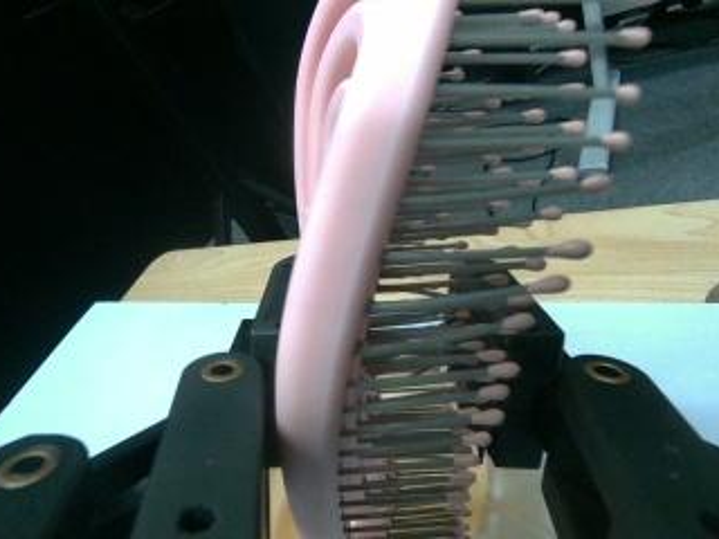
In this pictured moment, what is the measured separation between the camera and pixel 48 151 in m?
1.063

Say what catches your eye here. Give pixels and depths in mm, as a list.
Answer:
- brush (356, 259): 58 mm

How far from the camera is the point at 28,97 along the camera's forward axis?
3.363 feet

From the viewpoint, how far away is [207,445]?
0.188ft

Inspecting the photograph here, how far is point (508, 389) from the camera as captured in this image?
7.8 cm

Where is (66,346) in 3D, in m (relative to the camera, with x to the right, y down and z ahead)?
(-0.289, 0.076, 0.465)

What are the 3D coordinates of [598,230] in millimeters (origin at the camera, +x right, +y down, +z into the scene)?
(154, -25, 321)

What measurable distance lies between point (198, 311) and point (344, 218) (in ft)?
1.267

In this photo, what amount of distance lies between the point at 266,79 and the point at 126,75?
0.350m

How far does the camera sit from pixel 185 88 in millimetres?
1283

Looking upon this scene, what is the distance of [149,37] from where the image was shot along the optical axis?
118.9 centimetres

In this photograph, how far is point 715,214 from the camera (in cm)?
29.4

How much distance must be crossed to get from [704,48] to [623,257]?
1.530 metres

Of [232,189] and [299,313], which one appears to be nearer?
[299,313]

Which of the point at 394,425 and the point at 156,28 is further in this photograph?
the point at 156,28

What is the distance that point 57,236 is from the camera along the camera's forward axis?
1.085 meters

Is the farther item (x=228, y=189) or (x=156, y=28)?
(x=228, y=189)

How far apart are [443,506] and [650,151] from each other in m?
1.372
